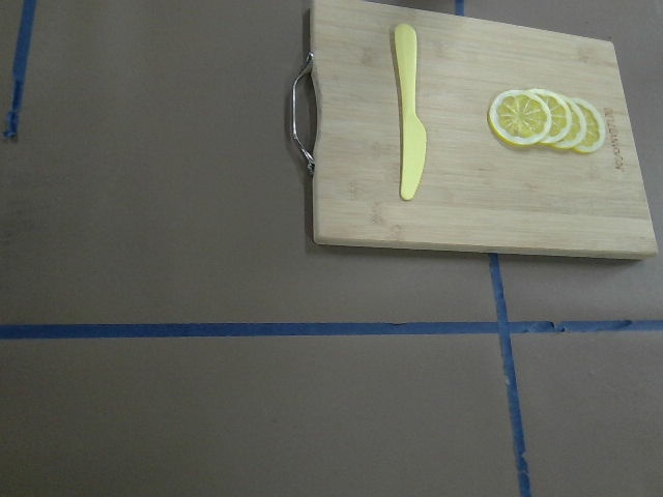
<question>What's the 3D distance the surface at <639, 258> to the surface at <458, 452>?</question>
<answer>about 0.262 m</answer>
<question>What's the distance to the surface at <627, 329> from the camera position?</question>
<answer>about 0.447 m</answer>
<question>Depth check: which is nearer the camera, the surface at <87, 108> or the surface at <639, 258>?</question>
<answer>the surface at <87, 108></answer>
